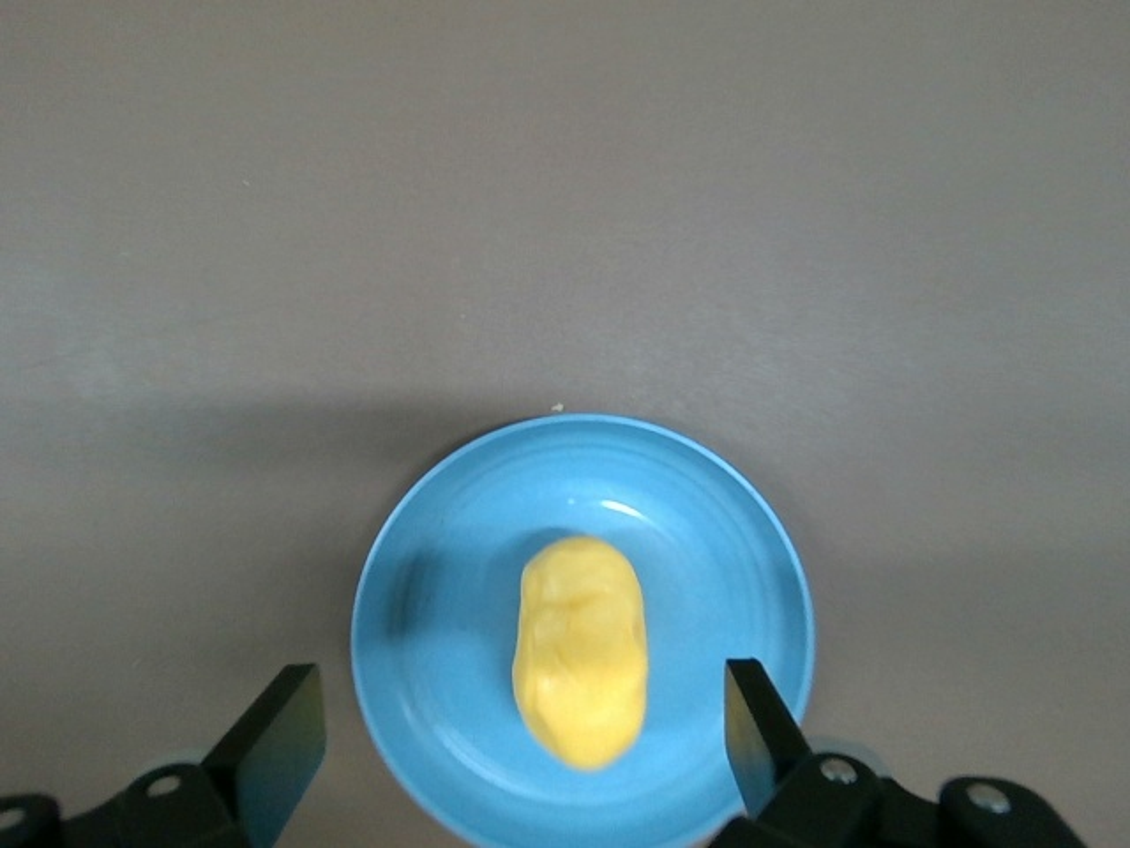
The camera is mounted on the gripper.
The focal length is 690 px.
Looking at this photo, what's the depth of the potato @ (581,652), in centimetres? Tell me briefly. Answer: The distance from the camera to the potato @ (581,652) is 25.3 centimetres.
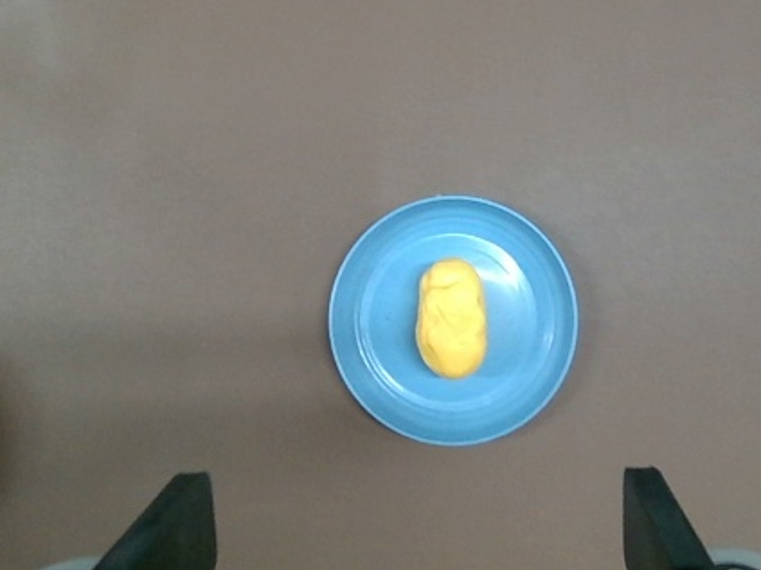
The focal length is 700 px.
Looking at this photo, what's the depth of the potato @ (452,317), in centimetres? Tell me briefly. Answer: The distance from the camera to the potato @ (452,317) is 51.4 centimetres.
